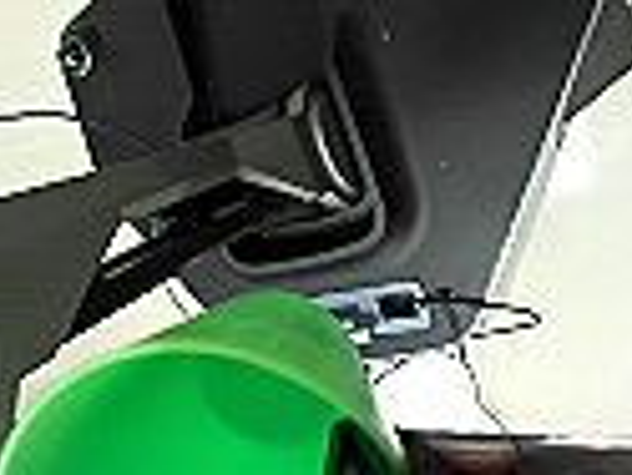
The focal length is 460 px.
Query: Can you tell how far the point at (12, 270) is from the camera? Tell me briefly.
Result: The camera depth at the point at (12, 270) is 179 mm.
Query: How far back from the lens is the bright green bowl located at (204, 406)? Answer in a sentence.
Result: The range from the camera to the bright green bowl located at (204, 406) is 170 mm.
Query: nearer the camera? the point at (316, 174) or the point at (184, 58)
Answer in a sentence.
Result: Out of the point at (316, 174) and the point at (184, 58), closest to the camera is the point at (316, 174).
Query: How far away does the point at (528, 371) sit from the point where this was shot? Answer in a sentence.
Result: The distance between the lens and the point at (528, 371) is 791 mm.
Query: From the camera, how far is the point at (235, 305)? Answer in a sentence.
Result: The camera sees the point at (235, 305) at a depth of 162 mm.
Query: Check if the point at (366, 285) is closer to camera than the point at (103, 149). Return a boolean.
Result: True
